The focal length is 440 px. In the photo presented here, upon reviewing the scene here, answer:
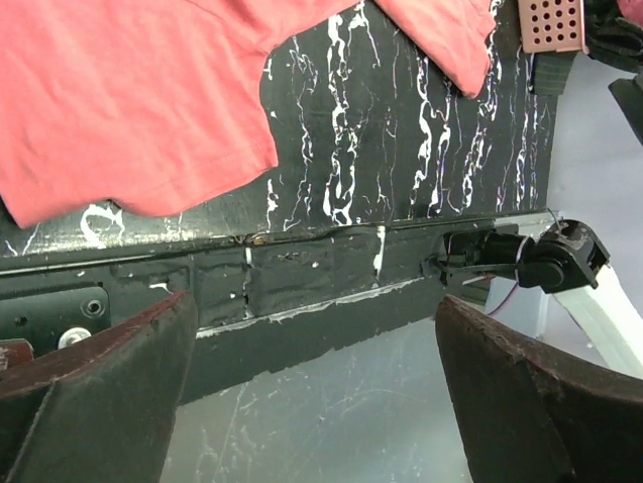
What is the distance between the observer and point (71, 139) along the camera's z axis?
255mm

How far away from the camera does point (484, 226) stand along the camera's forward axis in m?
0.623

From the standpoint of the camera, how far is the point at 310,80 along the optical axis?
37.6 cm

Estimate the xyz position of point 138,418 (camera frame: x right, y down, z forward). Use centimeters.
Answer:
(-4.3, 4.2, 10.2)

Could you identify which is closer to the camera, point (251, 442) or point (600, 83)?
point (251, 442)

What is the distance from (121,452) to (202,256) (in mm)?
247

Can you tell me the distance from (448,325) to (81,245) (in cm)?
23.8

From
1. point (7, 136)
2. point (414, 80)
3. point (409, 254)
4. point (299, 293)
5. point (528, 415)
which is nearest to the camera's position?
point (528, 415)

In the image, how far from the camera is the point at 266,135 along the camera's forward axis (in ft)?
1.131

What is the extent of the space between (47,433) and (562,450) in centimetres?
8.4

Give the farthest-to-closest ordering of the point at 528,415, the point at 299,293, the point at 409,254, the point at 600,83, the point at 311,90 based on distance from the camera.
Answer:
1. the point at 600,83
2. the point at 409,254
3. the point at 299,293
4. the point at 311,90
5. the point at 528,415

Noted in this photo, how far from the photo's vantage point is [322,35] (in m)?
0.377

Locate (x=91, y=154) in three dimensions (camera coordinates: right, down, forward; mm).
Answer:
(-139, -53, 262)

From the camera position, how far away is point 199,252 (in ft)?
1.088

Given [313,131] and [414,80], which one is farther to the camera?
[414,80]

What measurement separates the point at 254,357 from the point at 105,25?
0.881 ft

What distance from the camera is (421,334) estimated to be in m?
0.555

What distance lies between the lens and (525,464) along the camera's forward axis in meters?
0.084

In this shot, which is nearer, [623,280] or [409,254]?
[409,254]

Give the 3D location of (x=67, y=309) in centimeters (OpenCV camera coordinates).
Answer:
(-16.0, 4.3, 27.2)

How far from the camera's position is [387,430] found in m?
0.537

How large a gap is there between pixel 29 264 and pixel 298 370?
24.7 centimetres

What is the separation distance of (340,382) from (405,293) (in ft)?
0.428
